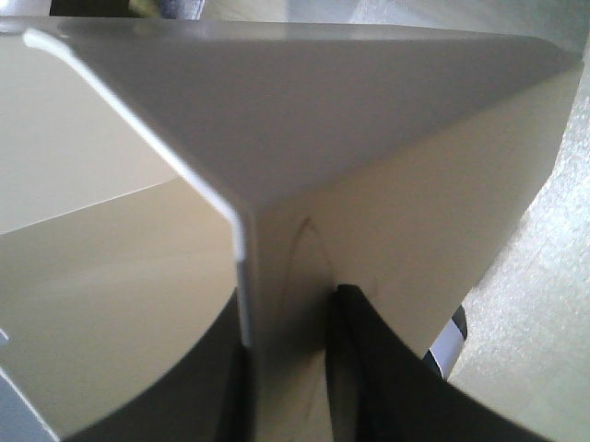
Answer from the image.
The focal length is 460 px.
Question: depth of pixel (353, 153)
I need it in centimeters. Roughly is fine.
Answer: 9 centimeters

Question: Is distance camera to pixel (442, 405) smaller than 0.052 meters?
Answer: no

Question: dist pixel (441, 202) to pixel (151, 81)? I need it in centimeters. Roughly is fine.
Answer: 10 centimeters

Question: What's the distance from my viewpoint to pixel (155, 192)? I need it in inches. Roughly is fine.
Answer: 18 inches

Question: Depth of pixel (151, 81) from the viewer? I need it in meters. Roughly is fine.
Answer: 0.09 meters

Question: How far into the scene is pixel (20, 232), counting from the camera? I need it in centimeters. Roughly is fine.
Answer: 36 centimeters

